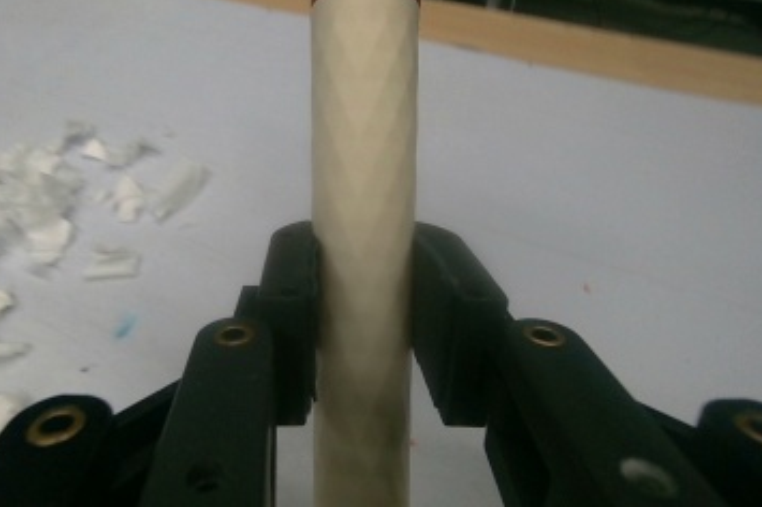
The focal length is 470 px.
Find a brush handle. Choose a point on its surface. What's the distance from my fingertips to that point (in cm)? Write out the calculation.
Where the fingertips would meet: pixel (360, 276), depth ~ 11.2 cm
Brush handle: pixel (365, 183), depth ~ 9.0 cm
Forward = object depth - fingertip depth = 9.0 - 11.2 = -2.2 cm
Right of the fingertips ~ -0.1 cm
Down from the fingertips ~ -1.9 cm
Straight-line distance = sqrt(forward**2 + right**2 + down**2) = sqrt((-2.2)**2 + (-0.1)**2 + (-1.9)**2) = 2.9 cm
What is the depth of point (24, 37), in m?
0.36
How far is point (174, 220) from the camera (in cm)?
24.3
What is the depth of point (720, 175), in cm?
25.0
